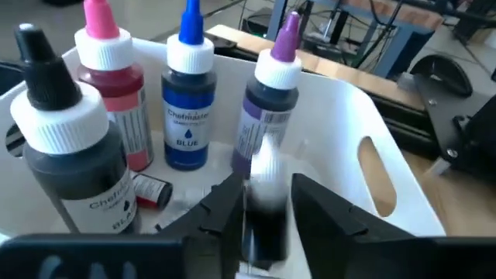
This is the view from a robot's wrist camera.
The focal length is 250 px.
- the small bottle near x=188, y=77 vertical misalignment, end effector frame: Up 1.6 in
- the small bottle near x=188, y=77 lateral displacement: Left 1.7 in
- viewer distance to the small bottle near x=188, y=77: 5.5 in
